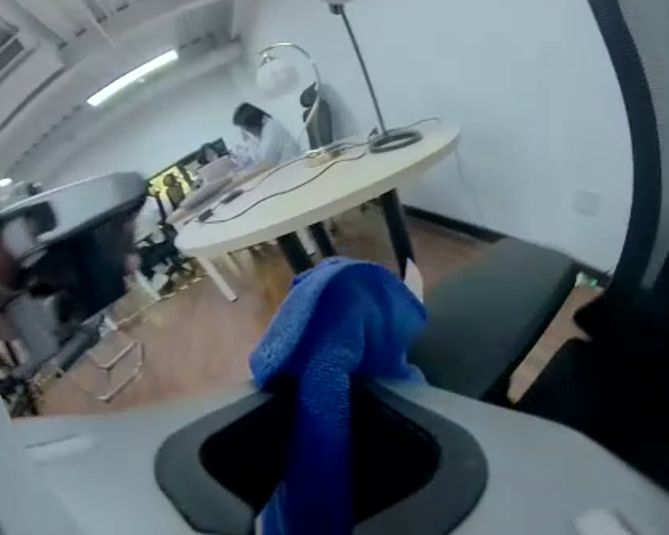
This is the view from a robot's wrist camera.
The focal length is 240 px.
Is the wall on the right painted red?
No, it's white.
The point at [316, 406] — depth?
3.5 inches
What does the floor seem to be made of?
Wood or wood-look flooring
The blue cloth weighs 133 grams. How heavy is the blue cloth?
The blue cloth weighs 133 grams.
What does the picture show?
A gripper camera's view of an office-like room, with a blue cloth in front, a round-ended table with lamps behind it, and a person sitting further back.
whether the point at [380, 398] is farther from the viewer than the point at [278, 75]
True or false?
False
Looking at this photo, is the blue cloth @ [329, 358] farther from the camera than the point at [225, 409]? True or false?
True
